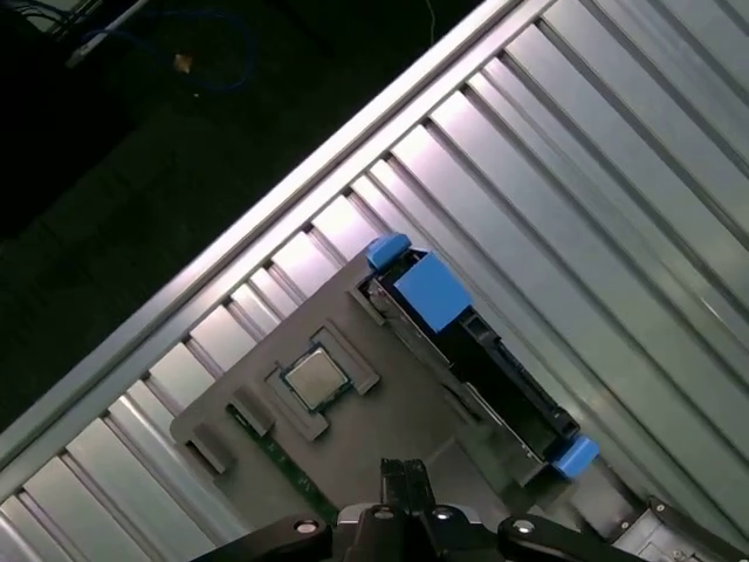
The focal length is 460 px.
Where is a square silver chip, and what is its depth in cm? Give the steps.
Position in the image: (316, 379)
Edge pixels: (297, 396), (335, 363)
Apparent size = √((335 - 297)² + (396 - 363)²) = 50 px
True size ≈ 3.4 cm
Depth = focal length × true size / apparent size = 460 × 3.4 / 50 = 31.3 cm
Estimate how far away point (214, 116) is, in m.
1.146
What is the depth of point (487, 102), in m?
0.347
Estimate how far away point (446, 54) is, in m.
0.346
